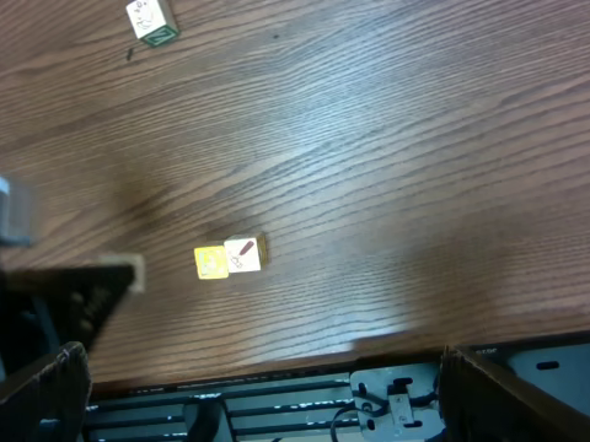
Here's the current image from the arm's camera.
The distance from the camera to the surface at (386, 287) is 367 mm.
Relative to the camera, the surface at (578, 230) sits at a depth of 335 mm.
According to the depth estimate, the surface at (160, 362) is 419 mm from the camera.
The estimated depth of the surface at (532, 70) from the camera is 323 mm.
